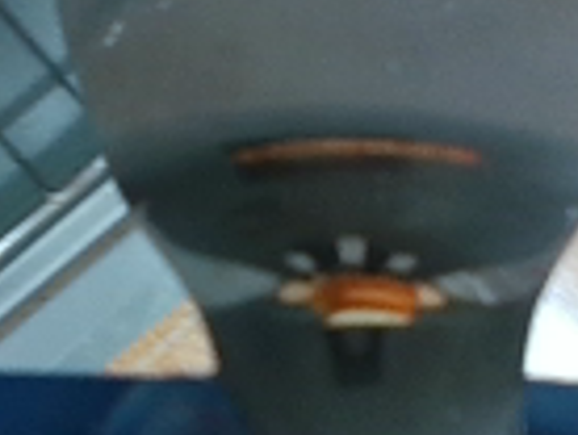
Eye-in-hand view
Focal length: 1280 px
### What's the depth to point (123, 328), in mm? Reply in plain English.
The depth of point (123, 328) is 324 millimeters.

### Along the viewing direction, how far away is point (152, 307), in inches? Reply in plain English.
The range from the camera to point (152, 307) is 12.8 inches.

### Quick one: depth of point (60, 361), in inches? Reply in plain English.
Point (60, 361) has a depth from the camera of 12.6 inches.

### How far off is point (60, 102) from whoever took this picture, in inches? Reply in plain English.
The distance between the lens and point (60, 102) is 10.5 inches.

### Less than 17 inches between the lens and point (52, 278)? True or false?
true

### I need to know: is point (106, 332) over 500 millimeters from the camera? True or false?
false

